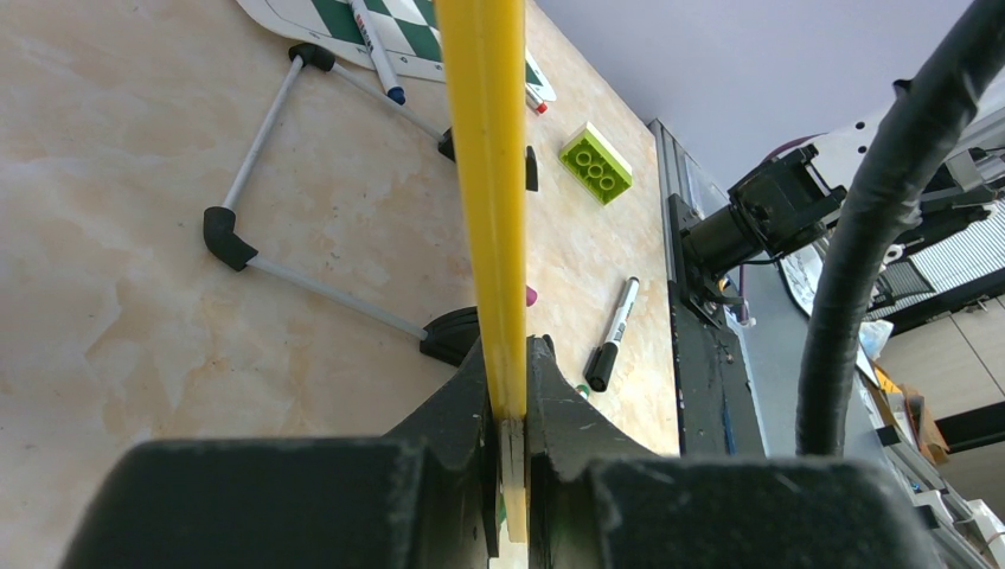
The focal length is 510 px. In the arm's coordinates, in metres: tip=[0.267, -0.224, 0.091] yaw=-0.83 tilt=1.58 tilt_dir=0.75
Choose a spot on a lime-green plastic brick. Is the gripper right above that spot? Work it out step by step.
Lime-green plastic brick: pixel (591, 159)
Spot straight below the gripper: (370, 446)
Gap right in the picture ≈ 0.151 m
Gap up in the picture ≈ 0.308 m
Picture right, in the arm's axes = (cos(yaw), sin(yaw)) = (cos(-0.83), sin(-0.83)) = (0.675, -0.738)
Picture up, in the arm's axes = (-sin(yaw), cos(yaw)) = (0.738, 0.675)
Move = gap right · picture right + gap up · picture up = 0.151 · (0.675, -0.738) + 0.308 · (0.738, 0.675) = (0.329, 0.096) m
Goal = tip + move = (0.267, -0.224) + (0.329, 0.096) = (0.596, -0.128) m
Distance to move = √(0.329² + 0.096²) = 0.343 m
Lined up (within 0.02 m)? 0.343 ≥ 0.02, so no
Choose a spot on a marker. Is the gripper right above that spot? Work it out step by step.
Marker: pixel (375, 38)
Spot straight below the gripper: (370, 446)
Gap right in the picture ≈ -0.057 m
Gap up in the picture ≈ 0.253 m
Picture right, in the arm's axes = (cos(yaw), sin(yaw)) = (cos(-0.83), sin(-0.83)) = (0.675, -0.738)
Picture up, in the arm's axes = (-sin(yaw), cos(yaw)) = (0.738, 0.675)
Move = gap right · picture right + gap up · picture up = -0.057 · (0.675, -0.738) + 0.253 · (0.738, 0.675) = (0.148, 0.213) m
Goal = tip + move = (0.267, -0.224) + (0.148, 0.213) = (0.415, -0.011) m
Distance to move = √(0.148² + 0.213²) = 0.259 m
Lined up (within 0.02 m)? 0.259 ≥ 0.02, so no
